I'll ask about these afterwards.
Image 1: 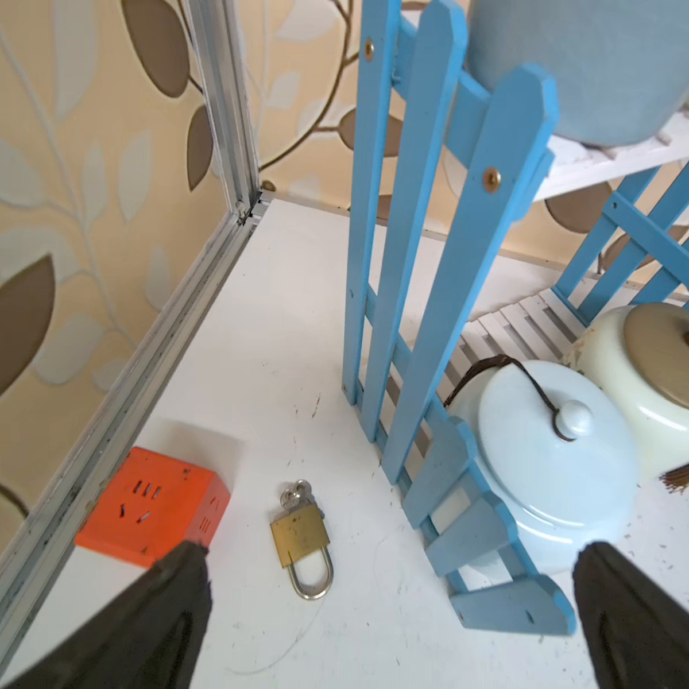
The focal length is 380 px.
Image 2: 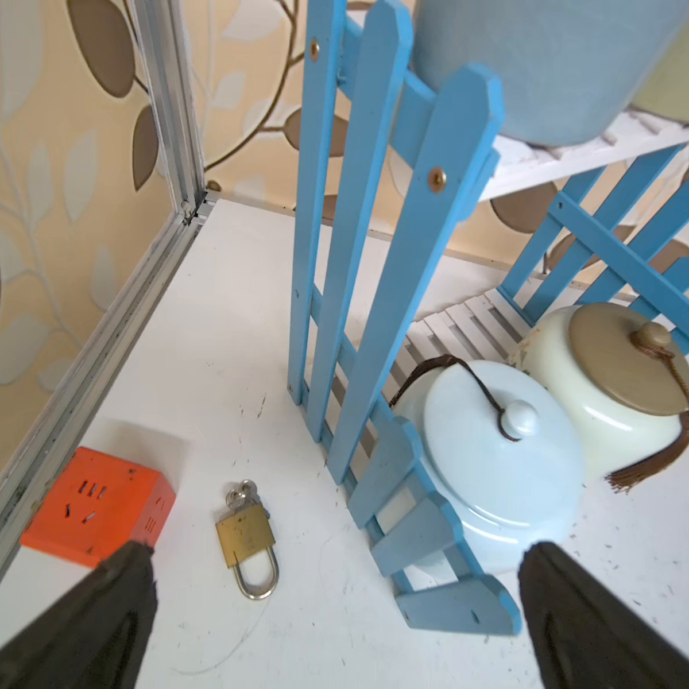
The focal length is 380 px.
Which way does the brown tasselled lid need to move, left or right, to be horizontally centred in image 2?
left

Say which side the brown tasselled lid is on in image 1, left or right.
right

